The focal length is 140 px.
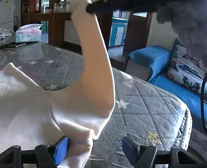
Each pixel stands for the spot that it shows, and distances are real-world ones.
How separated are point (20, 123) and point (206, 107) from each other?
47.23 inches

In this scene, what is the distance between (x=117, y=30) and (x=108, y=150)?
3.046 metres

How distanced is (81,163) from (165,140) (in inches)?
5.16

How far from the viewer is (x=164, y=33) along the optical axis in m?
1.532

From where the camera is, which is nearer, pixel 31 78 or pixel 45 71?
pixel 31 78

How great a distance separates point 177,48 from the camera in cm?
133.8

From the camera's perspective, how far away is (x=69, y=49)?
273.7 centimetres

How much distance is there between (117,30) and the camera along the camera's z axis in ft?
9.623

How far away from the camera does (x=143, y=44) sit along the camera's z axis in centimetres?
184.4

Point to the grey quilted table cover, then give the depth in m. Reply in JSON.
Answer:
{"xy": [142, 104], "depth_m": 0.256}

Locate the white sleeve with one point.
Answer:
[94,63]

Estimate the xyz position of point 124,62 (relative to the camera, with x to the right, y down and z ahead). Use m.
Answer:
(0.355, -0.376, 2.408)

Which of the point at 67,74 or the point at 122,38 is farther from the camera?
the point at 122,38

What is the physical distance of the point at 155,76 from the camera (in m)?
1.095

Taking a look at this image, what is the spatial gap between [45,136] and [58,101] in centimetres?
6.7

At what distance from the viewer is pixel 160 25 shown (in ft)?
5.064

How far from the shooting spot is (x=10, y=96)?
0.217m

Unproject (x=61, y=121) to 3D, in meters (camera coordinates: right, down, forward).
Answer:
(-0.057, 0.050, 0.180)

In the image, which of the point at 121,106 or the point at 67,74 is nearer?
the point at 121,106
